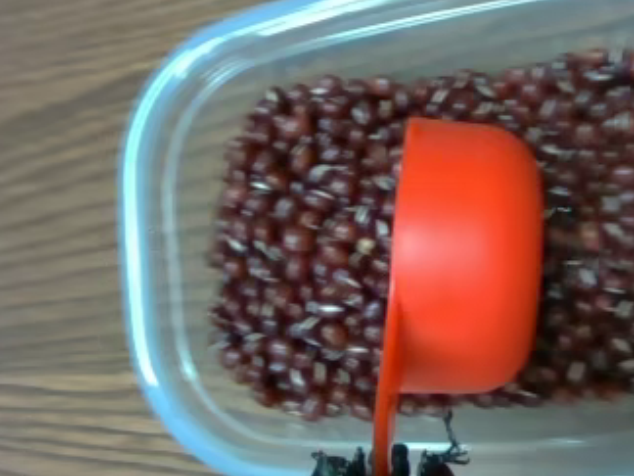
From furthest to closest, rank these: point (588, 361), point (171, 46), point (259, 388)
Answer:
point (171, 46) > point (259, 388) > point (588, 361)

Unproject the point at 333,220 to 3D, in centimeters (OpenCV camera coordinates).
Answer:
(0.5, -0.5, 17.2)

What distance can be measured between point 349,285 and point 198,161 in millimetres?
54

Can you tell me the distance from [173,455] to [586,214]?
6.92 inches

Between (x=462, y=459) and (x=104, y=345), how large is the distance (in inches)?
5.81

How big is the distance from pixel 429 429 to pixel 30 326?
0.173m

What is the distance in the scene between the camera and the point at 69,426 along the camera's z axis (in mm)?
268

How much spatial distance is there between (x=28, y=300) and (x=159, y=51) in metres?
0.116

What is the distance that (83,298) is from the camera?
0.269 meters

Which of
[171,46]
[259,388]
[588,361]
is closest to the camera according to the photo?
[588,361]

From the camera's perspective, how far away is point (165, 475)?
248mm

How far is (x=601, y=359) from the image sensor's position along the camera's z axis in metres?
0.154

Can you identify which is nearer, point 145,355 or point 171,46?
point 145,355

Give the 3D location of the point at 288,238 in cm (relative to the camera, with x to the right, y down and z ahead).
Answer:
(-0.7, 0.0, 17.4)

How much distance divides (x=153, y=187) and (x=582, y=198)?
11.2 cm

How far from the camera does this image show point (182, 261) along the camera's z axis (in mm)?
176

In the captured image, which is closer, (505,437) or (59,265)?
(505,437)

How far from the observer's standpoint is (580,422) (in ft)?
0.613

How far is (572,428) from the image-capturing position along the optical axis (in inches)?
7.38

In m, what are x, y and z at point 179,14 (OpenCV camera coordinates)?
(-0.052, -0.086, 0.258)

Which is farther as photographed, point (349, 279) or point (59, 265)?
point (59, 265)

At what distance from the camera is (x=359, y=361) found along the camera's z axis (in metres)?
0.166

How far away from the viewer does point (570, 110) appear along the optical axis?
0.535ft
